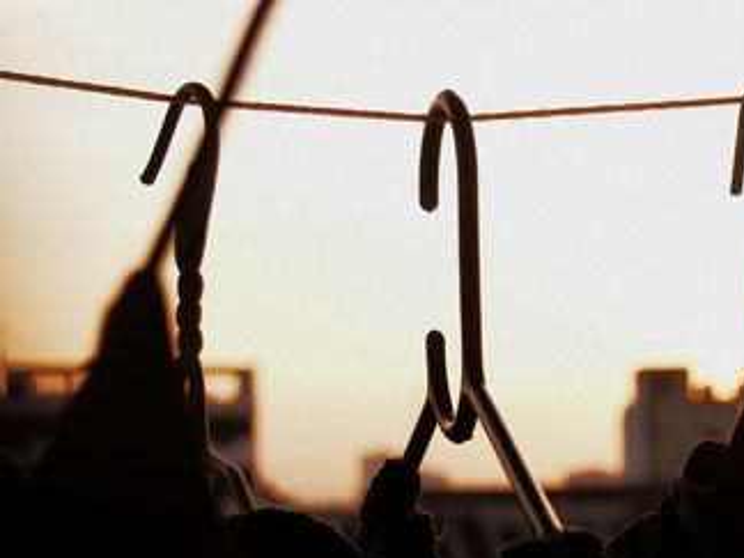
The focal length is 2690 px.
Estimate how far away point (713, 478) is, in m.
0.842
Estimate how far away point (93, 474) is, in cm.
66.2
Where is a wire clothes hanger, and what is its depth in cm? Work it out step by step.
Pixel: (471, 324)
Endpoints: (439, 95), (536, 531)
Size in pixels = sqrt((536 - 439)**2 + (531 - 95)**2) = 447 px
Real size ~ 14.0 cm
Depth = focal length * real size / size in pixels = 2690 * 14.0 / 447 = 84.3 cm
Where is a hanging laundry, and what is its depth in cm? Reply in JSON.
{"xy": [125, 506], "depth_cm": 65.8}
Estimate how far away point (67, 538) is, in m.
0.659
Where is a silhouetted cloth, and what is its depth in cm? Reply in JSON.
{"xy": [719, 522], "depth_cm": 81.1}
